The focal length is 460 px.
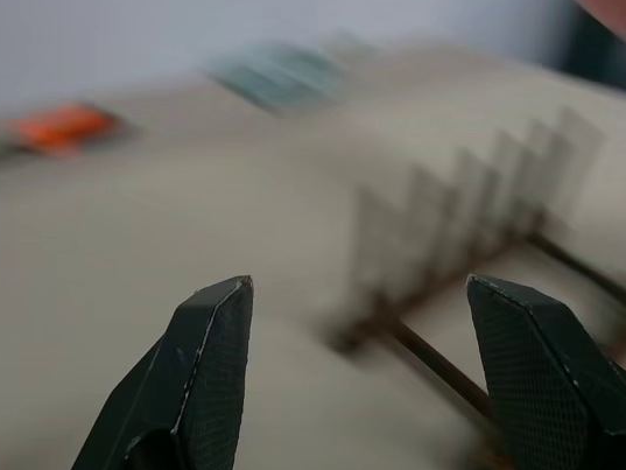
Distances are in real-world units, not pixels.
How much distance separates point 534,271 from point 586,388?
0.27m

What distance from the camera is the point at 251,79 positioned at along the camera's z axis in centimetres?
57.1

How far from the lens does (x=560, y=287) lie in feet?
0.98

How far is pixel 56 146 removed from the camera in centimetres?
43.1

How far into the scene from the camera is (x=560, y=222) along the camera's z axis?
0.36m

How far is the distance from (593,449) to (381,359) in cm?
18.9

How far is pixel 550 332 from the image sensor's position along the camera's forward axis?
0.233 ft

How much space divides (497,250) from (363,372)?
14.2 centimetres

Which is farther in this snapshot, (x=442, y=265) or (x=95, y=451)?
(x=442, y=265)

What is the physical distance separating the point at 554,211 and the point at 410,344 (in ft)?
0.67

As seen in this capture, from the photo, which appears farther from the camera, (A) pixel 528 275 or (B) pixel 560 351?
(A) pixel 528 275

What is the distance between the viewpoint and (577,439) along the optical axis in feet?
0.20

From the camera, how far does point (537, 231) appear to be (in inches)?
13.34

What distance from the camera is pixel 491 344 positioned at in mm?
92

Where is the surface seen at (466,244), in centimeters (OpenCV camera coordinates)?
(10.8, 0.7, 32.2)

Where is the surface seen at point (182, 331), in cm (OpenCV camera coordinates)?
(-2.1, 1.6, 7.3)

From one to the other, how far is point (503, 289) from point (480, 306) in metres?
0.01

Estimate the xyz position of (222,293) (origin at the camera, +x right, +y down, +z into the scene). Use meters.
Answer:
(-0.017, 0.011, 0.088)

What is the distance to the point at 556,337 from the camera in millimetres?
70

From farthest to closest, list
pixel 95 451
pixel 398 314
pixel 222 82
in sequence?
pixel 222 82, pixel 398 314, pixel 95 451

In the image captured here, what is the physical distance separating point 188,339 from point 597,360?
6.2 centimetres

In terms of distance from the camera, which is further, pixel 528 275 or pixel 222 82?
pixel 222 82

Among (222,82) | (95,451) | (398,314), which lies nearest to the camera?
(95,451)
